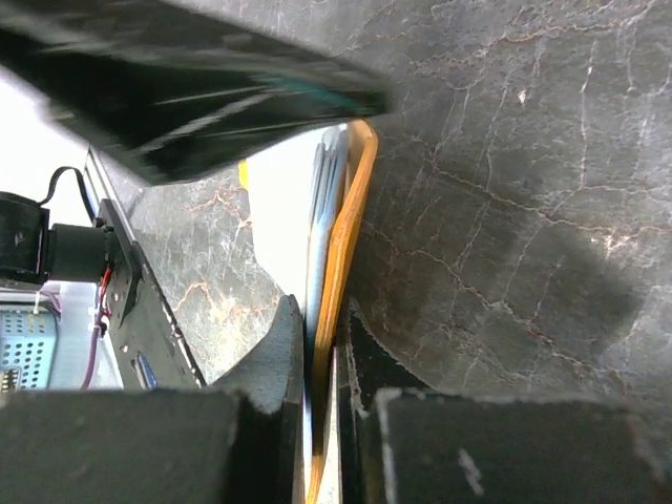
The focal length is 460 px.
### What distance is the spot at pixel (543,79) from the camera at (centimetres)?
Somewhere near 14.1 cm.

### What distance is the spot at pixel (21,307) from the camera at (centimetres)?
Somewhere near 76.7 cm.

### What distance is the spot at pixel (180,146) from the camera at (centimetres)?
Somewhere near 13.8 cm.

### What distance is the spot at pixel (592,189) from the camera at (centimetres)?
Somewhere near 12.7 cm.

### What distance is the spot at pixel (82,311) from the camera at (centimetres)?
Somewhere near 63.5 cm.

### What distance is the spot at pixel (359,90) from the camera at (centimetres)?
Somewhere near 13.1 cm.

